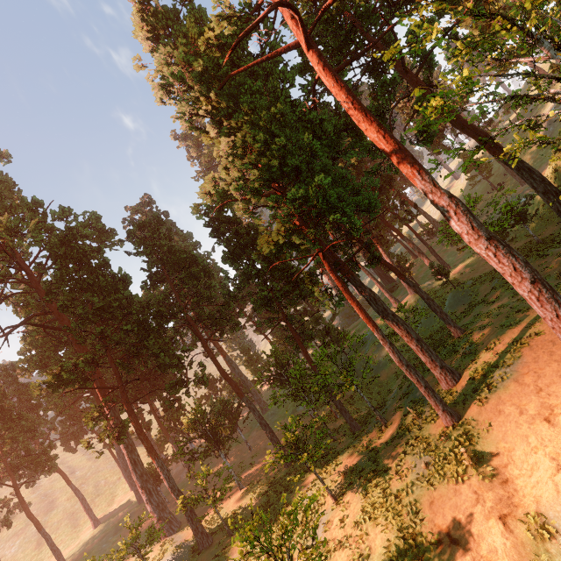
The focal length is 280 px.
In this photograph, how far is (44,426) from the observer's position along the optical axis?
46188 millimetres

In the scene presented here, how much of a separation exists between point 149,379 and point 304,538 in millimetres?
30699

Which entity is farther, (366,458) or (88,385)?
(88,385)

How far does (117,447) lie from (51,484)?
142 feet

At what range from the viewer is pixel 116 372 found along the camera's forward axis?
25609 mm

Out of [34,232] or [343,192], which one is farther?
[34,232]

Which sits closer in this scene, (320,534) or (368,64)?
(320,534)

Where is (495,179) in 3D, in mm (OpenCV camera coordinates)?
(39055, -18374, 50906)

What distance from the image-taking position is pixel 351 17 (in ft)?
64.3

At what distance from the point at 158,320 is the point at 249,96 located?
805 inches

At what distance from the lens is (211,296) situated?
97.8 ft

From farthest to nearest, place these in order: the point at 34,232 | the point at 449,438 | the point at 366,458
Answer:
the point at 34,232 → the point at 366,458 → the point at 449,438

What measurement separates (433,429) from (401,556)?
21.2ft

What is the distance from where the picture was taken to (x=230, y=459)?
120ft

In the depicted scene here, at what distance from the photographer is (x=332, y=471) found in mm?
20266

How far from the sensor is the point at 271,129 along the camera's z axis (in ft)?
51.5

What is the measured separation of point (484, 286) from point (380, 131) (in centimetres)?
2048

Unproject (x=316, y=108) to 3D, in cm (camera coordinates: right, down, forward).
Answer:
(227, -1100, 1791)

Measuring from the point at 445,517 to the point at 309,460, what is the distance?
696 cm

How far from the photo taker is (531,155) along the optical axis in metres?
44.5

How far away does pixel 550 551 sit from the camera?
27.1 ft

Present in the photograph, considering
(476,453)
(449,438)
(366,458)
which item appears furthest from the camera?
(366,458)

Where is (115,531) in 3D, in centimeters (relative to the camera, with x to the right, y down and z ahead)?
(-2117, 3218, 3594)
